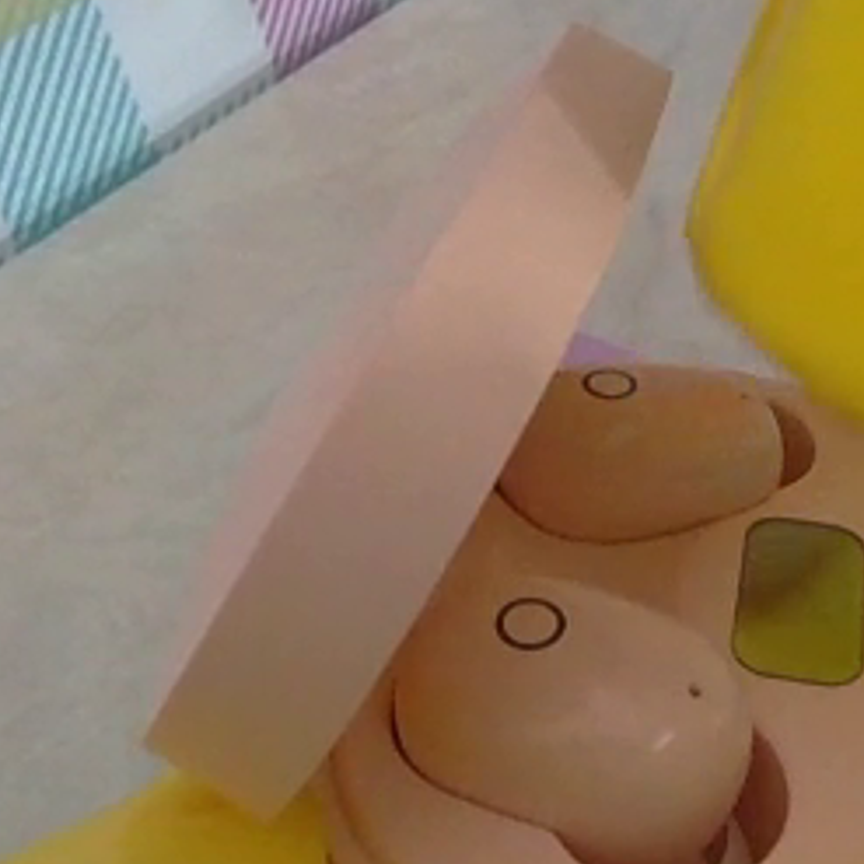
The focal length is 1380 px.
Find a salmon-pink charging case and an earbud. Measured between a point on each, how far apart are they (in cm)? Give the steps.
Salmon-pink charging case: at (421, 477), depth ~ 6.1 cm
Earbud: at (561, 704), depth ~ 7.7 cm
Gap across the image ~ 1.6 cm
Depth gap = 7.7 - 6.1 = 1.6 cm
Straight-line distance = sqrt(gap across the image**2 + depth gap**2) = sqrt(1.6**2 + 1.6**2) = 2.3 cm
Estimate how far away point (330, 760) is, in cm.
7.8
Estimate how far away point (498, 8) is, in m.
0.759
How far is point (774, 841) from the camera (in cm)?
7.7
